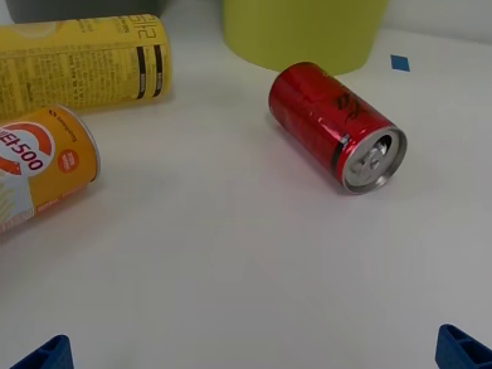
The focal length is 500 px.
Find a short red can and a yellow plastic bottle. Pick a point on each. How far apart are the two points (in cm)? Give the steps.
Short red can: at (337, 125), depth ≈ 32.4 cm
Yellow plastic bottle: at (62, 59), depth ≈ 34.1 cm
Offset across the image ≈ 19.4 cm
Depth offset = 34.1 - 32.4 = 1.7 cm
Straight-line distance = √(offset across the image² + depth offset²) = √(19.4² + 1.7²) = 19.5 cm
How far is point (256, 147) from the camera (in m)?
0.37
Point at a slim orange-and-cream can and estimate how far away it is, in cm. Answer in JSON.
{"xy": [18, 175], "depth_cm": 25.4}
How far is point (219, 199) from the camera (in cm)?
32.2
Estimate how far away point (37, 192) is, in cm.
26.6
